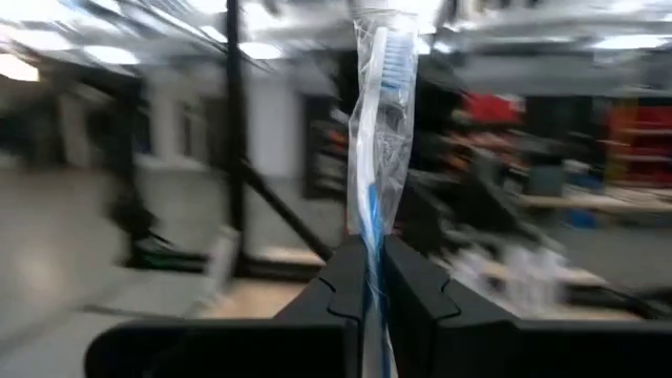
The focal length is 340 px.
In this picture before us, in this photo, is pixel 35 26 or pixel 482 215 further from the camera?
pixel 35 26

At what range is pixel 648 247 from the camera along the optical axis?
328.6cm

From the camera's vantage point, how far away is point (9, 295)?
2.222m

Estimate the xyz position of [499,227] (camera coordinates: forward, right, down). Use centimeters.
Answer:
(24.4, 11.8, 2.8)

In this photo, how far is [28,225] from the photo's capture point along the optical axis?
11.515 ft

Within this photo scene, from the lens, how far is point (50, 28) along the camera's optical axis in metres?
3.538

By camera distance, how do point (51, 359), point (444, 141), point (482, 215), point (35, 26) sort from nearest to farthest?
point (482, 215) → point (444, 141) → point (51, 359) → point (35, 26)

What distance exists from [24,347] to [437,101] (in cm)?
238.6

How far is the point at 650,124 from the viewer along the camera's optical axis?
11.914ft

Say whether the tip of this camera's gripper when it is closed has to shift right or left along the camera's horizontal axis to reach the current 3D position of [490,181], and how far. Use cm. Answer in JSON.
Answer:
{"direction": "right", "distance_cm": 11.1}

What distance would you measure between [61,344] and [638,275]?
393.2cm

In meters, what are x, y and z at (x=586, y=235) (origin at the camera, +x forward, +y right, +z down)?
(3.590, 2.682, 0.498)

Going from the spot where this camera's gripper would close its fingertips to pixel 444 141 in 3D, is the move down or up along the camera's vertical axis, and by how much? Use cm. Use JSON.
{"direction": "up", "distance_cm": 6.2}

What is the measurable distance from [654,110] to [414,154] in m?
4.836

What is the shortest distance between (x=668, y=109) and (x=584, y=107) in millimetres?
786

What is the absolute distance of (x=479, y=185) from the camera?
262 millimetres

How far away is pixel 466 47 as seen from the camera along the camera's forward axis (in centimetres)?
412.7

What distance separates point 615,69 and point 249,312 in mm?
4941

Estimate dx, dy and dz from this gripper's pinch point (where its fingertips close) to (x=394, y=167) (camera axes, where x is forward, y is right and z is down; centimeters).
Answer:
(0.9, 0.9, -2.6)

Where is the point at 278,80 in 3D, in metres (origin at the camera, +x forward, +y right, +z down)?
(4.288, -0.759, -1.397)

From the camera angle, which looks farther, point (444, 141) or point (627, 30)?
point (627, 30)

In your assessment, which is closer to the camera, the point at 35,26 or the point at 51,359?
the point at 51,359

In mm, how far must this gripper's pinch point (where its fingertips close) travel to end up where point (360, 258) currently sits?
25

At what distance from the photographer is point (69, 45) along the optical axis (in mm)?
3629

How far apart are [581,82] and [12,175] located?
6.529 metres

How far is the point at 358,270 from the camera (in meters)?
0.077

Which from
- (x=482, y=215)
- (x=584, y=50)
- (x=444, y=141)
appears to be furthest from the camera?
(x=584, y=50)
